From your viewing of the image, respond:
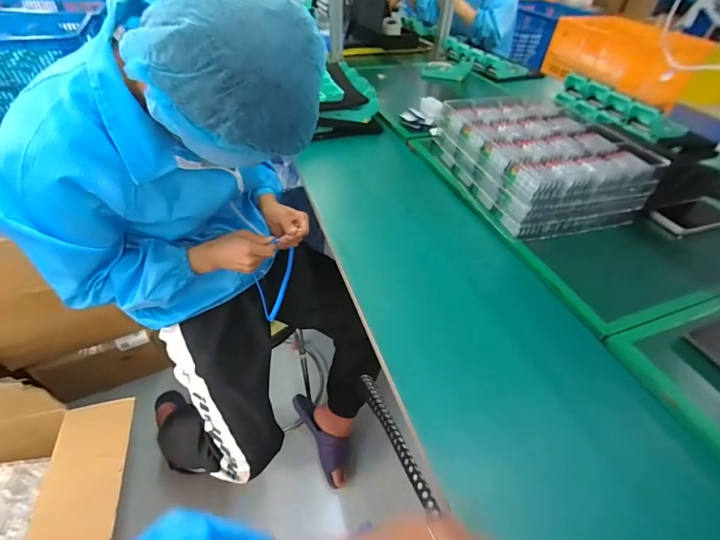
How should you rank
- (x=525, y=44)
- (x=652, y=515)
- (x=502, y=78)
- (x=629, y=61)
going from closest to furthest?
1. (x=652, y=515)
2. (x=502, y=78)
3. (x=629, y=61)
4. (x=525, y=44)

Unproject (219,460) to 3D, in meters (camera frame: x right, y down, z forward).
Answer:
(-0.269, 0.364, 0.664)

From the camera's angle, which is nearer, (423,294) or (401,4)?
(423,294)

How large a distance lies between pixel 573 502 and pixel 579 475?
30 millimetres

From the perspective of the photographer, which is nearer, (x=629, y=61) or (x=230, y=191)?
(x=230, y=191)

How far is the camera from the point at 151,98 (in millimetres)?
373

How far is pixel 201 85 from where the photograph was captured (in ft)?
1.101

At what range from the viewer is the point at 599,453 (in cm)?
38.1

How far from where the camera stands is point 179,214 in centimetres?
56.9

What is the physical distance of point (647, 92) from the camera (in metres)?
1.425

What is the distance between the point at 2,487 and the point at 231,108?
1106 mm

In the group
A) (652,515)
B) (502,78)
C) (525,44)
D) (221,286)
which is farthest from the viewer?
(525,44)

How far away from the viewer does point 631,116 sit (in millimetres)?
772

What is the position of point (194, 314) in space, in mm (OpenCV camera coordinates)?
(-326, 87, 685)

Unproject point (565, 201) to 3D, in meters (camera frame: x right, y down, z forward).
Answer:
(0.320, -0.107, 0.541)

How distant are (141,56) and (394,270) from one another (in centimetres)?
44.5

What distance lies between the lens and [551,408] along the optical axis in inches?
16.20

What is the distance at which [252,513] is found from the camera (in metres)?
0.941

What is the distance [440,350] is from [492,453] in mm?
152

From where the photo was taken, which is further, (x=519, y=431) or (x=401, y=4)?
(x=401, y=4)

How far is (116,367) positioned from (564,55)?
2.246m

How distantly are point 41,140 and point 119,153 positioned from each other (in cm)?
7.8

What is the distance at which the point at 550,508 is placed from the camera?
1.301 ft
